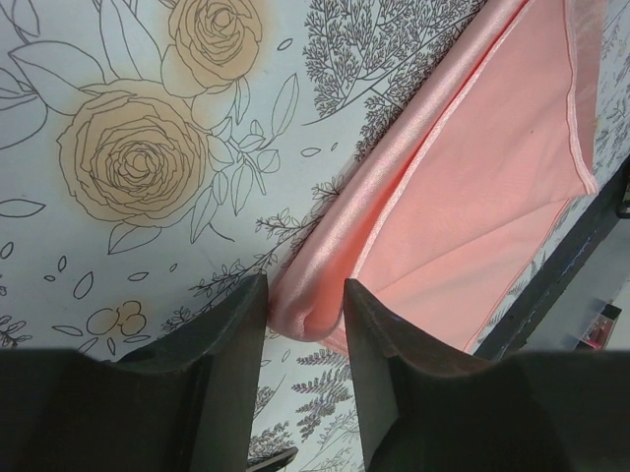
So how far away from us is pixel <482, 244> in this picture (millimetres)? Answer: Around 264 millimetres.
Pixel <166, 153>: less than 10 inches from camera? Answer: Yes.
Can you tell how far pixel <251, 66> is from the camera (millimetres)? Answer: Around 114 millimetres.
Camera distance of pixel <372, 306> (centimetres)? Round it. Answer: Around 11 centimetres.
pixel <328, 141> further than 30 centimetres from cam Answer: No.
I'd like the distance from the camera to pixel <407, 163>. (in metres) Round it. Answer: Around 0.16 metres.
